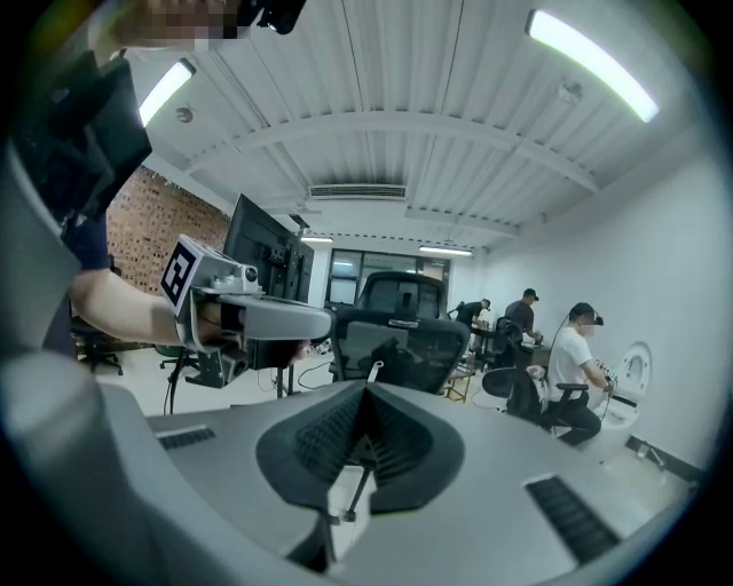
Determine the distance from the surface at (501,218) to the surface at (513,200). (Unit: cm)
Measured point to point, the surface at (501,218) and the surface at (513,200) are 59 cm apart.
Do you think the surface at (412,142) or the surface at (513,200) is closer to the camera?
Between the surface at (412,142) and the surface at (513,200), the lens is nearest to the surface at (412,142).
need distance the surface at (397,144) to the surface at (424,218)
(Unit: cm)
In the real scene, the surface at (397,144) and the surface at (424,218) are separated by 152 cm, point to point.
